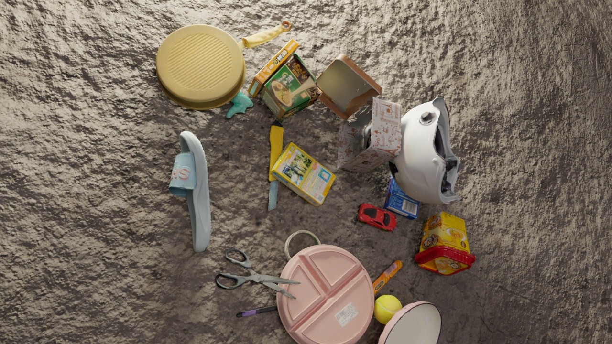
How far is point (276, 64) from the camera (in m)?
1.034
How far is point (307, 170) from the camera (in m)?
0.998
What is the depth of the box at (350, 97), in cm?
103.7
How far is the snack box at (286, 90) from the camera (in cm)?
103.1
